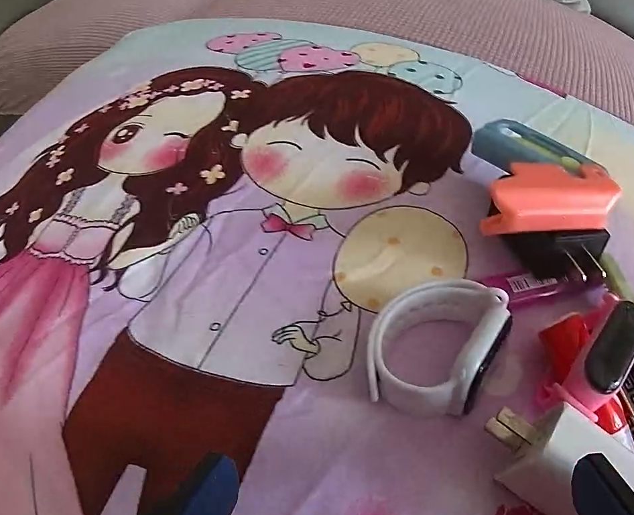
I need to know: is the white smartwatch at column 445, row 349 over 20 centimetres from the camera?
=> No
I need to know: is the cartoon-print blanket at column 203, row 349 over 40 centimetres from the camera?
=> No
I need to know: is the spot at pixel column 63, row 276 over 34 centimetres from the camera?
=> No
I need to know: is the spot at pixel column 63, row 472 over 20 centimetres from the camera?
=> No
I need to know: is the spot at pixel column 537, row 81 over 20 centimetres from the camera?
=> Yes
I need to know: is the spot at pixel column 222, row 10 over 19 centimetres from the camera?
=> Yes
